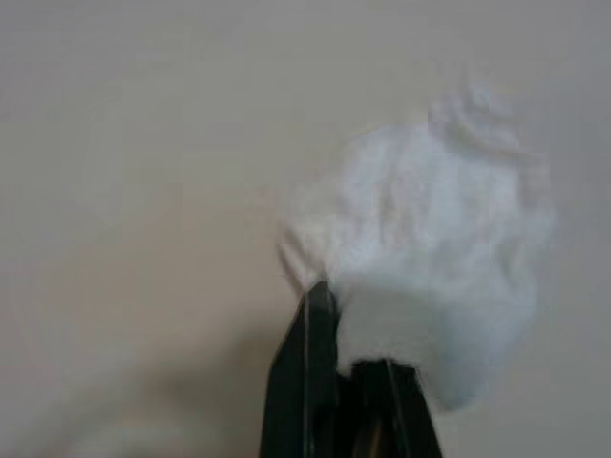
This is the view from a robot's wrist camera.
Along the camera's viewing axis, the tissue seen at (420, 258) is 10.9 centimetres out.
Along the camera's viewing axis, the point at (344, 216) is 11.6 centimetres out.
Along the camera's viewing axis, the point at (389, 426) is 6.5 centimetres out.
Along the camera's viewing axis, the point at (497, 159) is 12.7 centimetres out.
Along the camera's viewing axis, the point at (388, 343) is 8.0 centimetres out.
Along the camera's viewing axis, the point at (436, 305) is 10.0 centimetres out.
